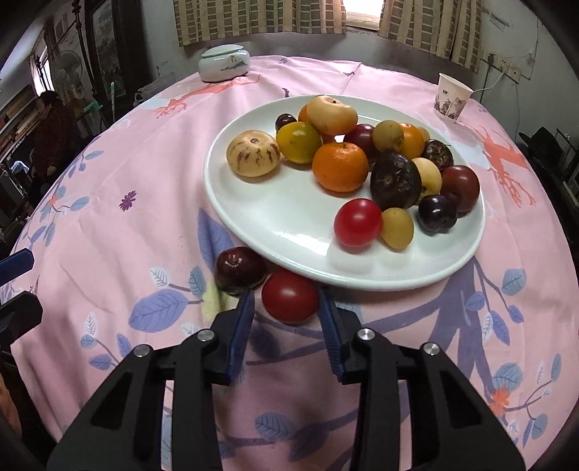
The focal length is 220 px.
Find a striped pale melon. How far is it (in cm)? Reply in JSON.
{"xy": [253, 153], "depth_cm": 16.6}
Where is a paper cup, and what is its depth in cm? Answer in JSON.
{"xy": [452, 98], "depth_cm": 25.1}
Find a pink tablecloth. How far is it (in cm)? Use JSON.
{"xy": [152, 202], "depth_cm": 19.1}
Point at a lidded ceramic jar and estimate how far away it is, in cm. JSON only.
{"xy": [224, 62], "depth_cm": 38.8}
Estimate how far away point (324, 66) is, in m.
0.441
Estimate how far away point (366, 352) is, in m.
0.071
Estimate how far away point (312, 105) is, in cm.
16.8
